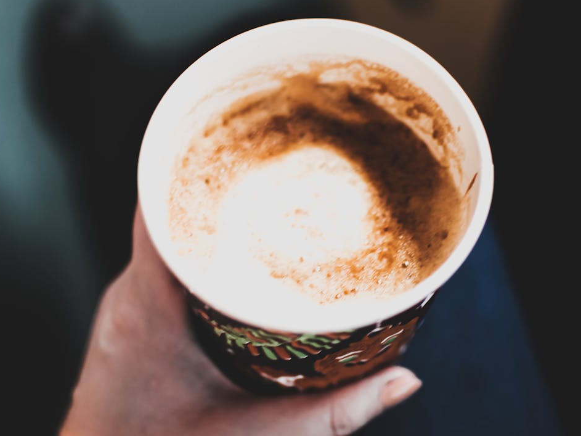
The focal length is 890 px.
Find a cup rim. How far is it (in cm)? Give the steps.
Position in the image: (389, 303)
Endpoints: (140, 156), (489, 206)
Size in pixels = sqrt((489 - 140)**2 + (206 - 156)**2) = 353 px
Physical size ~ 8.5 cm
Depth = focal length * physical size / size in pixels = 890 * 8.5 / 353 = 21.4 cm
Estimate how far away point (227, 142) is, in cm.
26.7
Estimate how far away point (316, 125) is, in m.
0.274
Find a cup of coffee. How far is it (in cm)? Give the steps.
Position in the image: (312, 199)
Endpoints: (265, 390), (354, 24)
Size in pixels = sqrt((354 - 265)**2 + (390 - 24)**2) = 377 px
Physical size ~ 10.4 cm
Depth = focal length * physical size / size in pixels = 890 * 10.4 / 377 = 24.6 cm
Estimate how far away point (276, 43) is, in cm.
24.1
